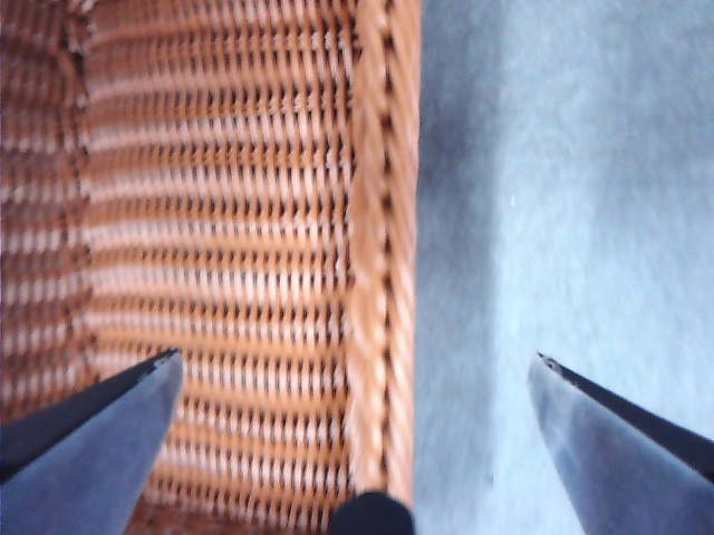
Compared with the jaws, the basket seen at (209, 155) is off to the left.
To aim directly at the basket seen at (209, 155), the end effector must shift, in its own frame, up.
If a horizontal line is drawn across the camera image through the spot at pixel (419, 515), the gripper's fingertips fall above it.
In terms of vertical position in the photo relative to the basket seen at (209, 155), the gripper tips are further down.
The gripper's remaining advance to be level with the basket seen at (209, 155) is 92 millimeters.
